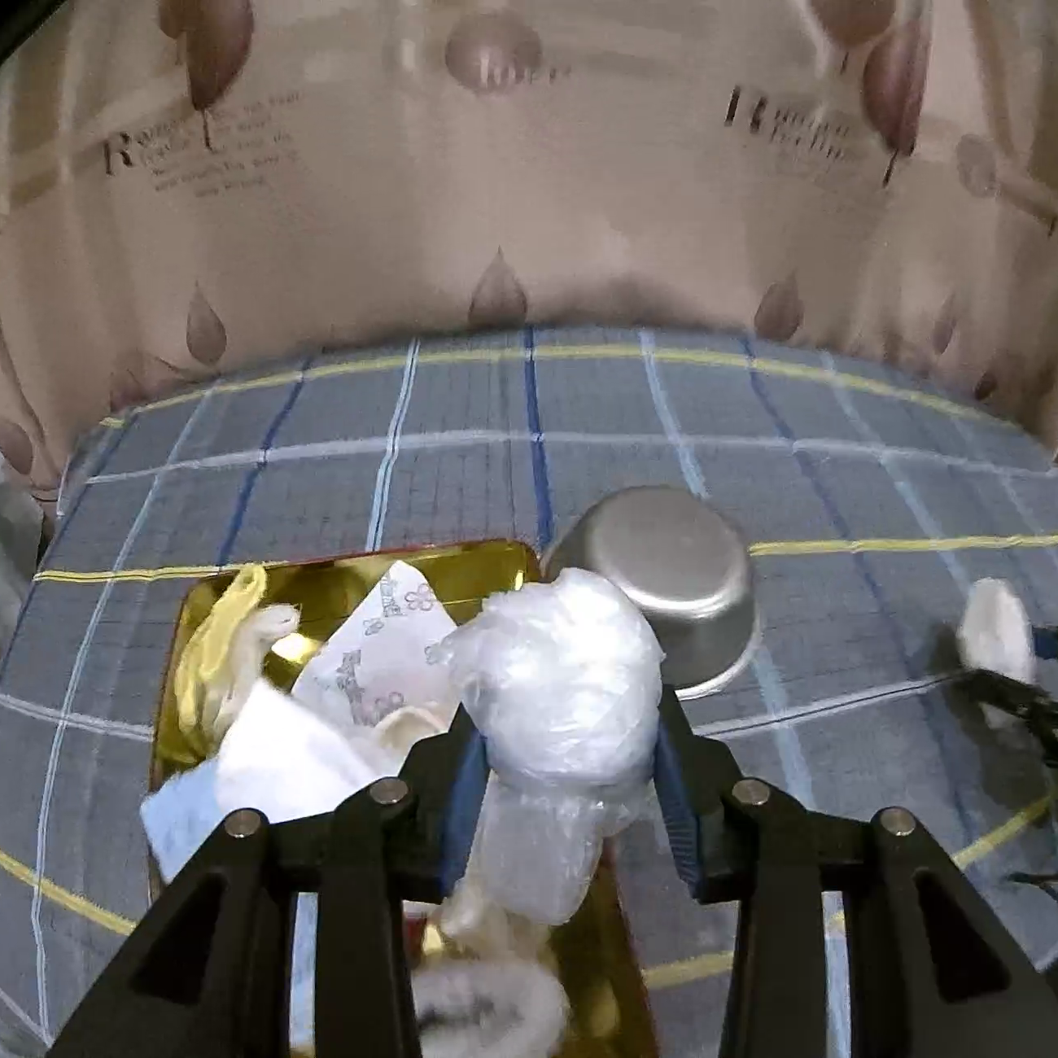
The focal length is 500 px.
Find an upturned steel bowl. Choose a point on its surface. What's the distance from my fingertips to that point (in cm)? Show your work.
Where the fingertips would meet: pixel (566, 693), depth ≈ 13.1 cm
Upturned steel bowl: pixel (673, 586), depth ≈ 22.4 cm
Forward = object depth − fingertip depth = 22.4 − 13.1 = 9.3 cm
Right of the fingertips ≈ 4.8 cm
Down from the fingertips ≈ -2.4 cm
Straight-line distance = √(forward² + right² + down²) = √(9.3² + 4.8² + (-2.4)²) = 10.7 cm
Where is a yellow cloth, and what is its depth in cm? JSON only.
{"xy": [212, 643], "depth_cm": 15.4}
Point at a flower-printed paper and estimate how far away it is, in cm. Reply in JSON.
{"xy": [389, 643], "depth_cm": 17.7}
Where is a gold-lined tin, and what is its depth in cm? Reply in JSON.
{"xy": [465, 571], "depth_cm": 21.9}
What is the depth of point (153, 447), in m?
0.321
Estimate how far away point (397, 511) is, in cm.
29.2
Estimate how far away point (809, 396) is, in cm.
41.6
